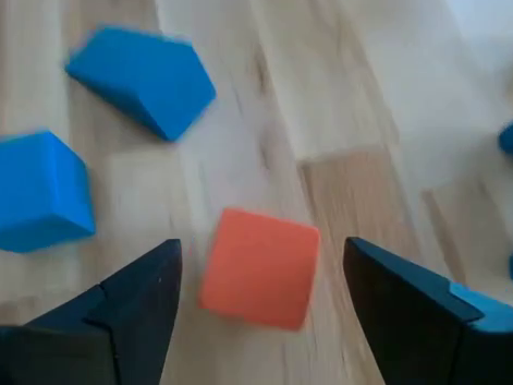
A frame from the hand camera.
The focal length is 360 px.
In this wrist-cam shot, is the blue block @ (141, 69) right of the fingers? No.
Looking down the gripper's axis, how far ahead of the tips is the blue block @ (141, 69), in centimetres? 4.4
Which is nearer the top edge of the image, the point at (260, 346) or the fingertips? The fingertips.
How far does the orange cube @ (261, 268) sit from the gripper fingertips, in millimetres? 11
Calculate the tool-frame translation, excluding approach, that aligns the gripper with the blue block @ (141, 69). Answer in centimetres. 4.5 left, 5.2 up
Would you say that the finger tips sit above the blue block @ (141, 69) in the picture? No.
